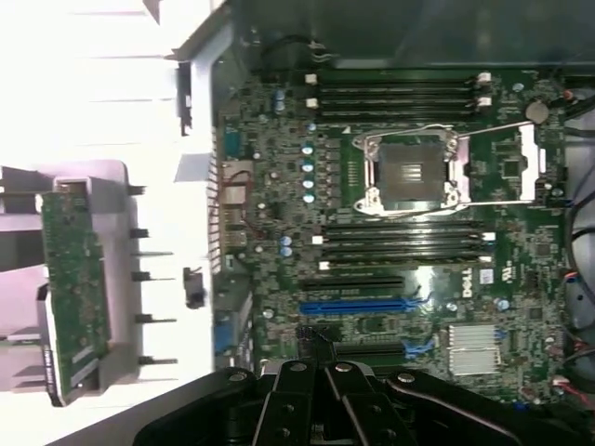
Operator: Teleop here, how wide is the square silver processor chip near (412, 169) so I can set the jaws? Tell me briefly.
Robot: Around 5.9 cm across.
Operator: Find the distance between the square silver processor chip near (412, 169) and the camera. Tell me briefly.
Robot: 32.0 cm.
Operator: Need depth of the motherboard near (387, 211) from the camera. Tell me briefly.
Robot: 32.1 cm.
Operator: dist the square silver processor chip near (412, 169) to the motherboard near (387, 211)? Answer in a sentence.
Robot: My estimate is 4.3 cm.
